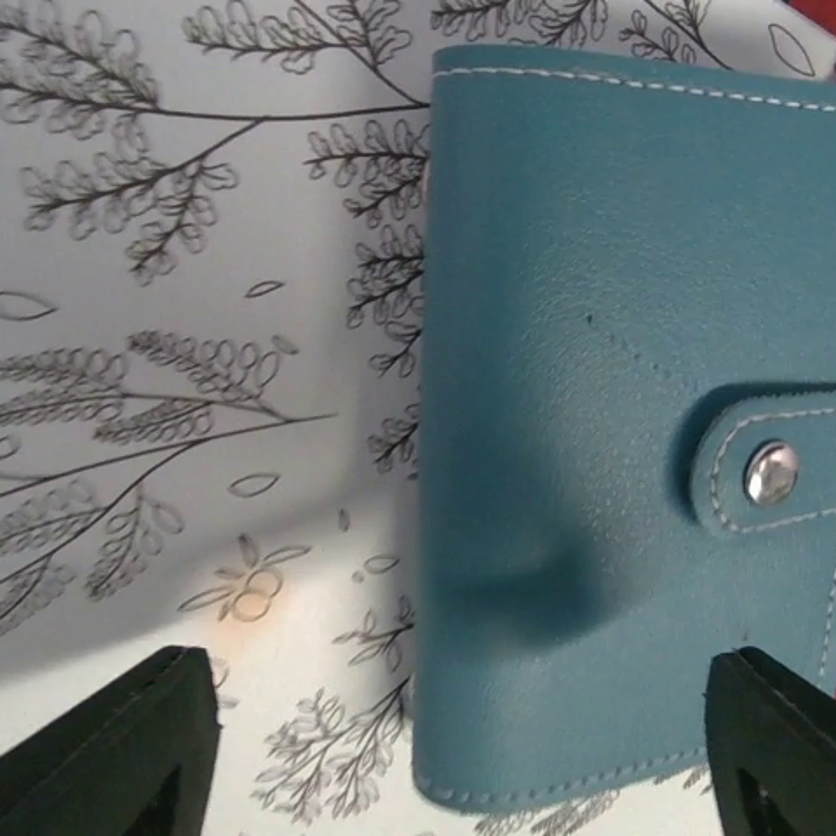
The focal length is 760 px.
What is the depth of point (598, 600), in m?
0.106
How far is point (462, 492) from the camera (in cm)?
10.0
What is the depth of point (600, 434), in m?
0.100
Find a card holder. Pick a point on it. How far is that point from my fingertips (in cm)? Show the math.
Where the fingertips would meet: at (465, 688), depth ≈ 9.5 cm
Card holder: at (676, 208), depth ≈ 9.5 cm
Forward = object depth − fingertip depth = 9.5 − 9.5 = 0.0 cm
Right of the fingertips ≈ 2.7 cm
Down from the fingertips ≈ -6.1 cm
Total distance = √(forward² + right² + down²) = √(0.0² + 2.7² + (-6.1)²) = 6.7 cm
